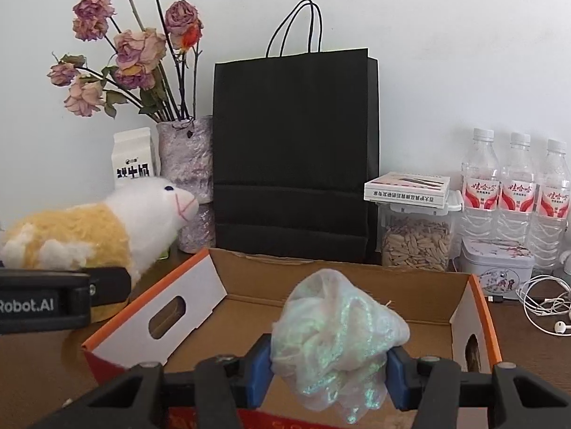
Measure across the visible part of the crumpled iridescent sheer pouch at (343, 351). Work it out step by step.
True span: about 4.4 cm
Opposite edges: (280, 316), (384, 374)
Span in pixels = sqrt((384 - 280)^2 + (374 - 316)^2) = 119 px
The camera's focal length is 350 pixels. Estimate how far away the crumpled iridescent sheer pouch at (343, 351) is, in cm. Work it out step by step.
Distance = focal length * true span / span in pixels = 350 * 4.4 / 119 = 12.9 cm
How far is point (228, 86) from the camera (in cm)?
48.1
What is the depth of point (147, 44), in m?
0.387
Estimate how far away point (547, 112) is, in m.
0.454
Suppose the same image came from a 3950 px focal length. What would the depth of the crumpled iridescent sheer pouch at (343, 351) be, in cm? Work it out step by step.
Distance = focal length * true span / span in pixels = 3950 * 4.4 / 119 = 146.1 cm
